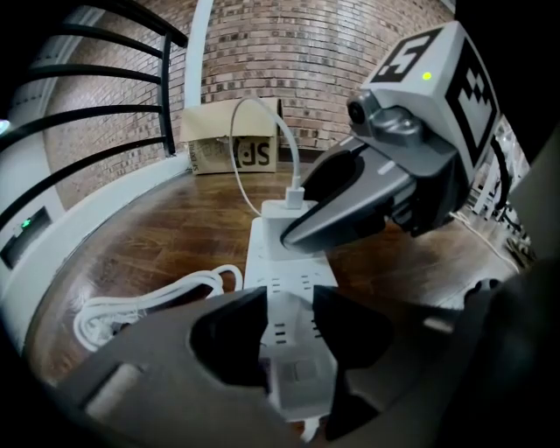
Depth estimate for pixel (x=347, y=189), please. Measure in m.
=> Roughly 0.078m.
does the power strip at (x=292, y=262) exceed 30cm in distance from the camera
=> no
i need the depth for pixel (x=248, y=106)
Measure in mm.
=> 377mm or so.
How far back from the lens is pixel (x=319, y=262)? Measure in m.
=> I'd estimate 0.139m.
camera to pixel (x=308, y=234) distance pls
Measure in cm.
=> Looks like 9.1cm.
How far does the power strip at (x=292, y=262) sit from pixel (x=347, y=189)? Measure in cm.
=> Roughly 8.9cm in a straight line.
